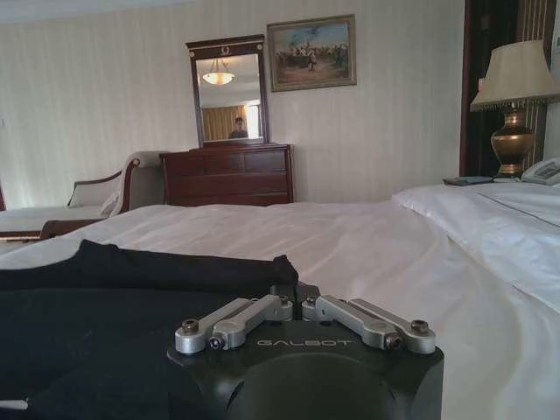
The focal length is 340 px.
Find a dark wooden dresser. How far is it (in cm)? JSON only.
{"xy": [249, 175], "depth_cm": 299.5}
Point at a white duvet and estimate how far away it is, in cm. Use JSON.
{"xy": [381, 254], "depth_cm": 70.0}
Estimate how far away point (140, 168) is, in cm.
286.7
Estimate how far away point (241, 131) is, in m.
3.39
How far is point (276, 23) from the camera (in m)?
3.18
